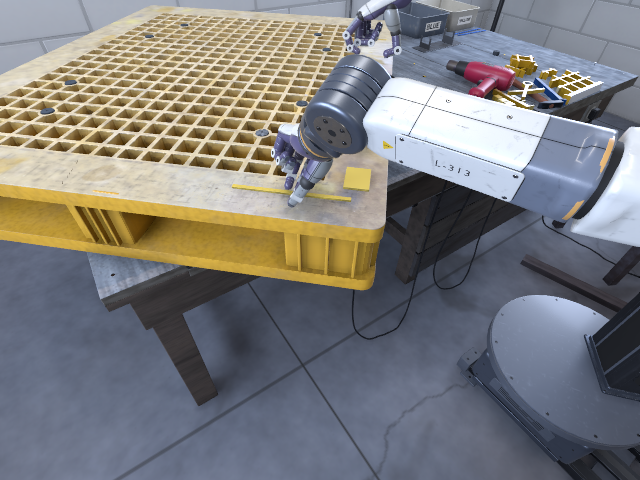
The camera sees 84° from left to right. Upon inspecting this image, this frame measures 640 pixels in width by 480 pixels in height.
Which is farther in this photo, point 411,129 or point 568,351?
point 568,351

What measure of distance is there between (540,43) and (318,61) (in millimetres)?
2935

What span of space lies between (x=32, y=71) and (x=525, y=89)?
59.09 inches

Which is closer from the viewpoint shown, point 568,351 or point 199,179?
point 199,179

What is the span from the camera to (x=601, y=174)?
0.804 feet

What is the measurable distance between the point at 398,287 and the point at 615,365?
0.745 meters

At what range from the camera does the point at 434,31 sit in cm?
174.1

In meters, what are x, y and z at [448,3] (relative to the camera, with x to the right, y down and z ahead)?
(0.705, -1.298, 1.949)

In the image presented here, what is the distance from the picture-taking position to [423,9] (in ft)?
6.016

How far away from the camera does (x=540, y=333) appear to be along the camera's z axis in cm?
108.2

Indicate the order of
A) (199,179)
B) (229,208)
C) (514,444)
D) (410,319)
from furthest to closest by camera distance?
(410,319) > (514,444) > (199,179) > (229,208)

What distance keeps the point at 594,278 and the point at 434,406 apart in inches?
39.78

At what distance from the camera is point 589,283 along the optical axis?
1.561 meters

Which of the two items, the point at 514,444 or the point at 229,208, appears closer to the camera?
the point at 229,208

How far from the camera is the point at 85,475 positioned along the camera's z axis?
1018 mm

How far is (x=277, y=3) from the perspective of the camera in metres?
2.165

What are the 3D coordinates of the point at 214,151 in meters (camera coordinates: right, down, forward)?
(-0.212, -0.178, 0.713)

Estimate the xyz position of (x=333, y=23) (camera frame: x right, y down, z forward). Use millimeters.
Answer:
(50, -809, 1328)

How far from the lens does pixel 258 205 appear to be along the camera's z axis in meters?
0.564

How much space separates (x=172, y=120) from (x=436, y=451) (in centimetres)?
117.5

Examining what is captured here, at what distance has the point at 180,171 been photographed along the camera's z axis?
2.054 feet

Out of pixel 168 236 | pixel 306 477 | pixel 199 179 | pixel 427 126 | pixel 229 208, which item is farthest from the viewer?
pixel 306 477

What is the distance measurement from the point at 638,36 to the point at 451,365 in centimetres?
283.2
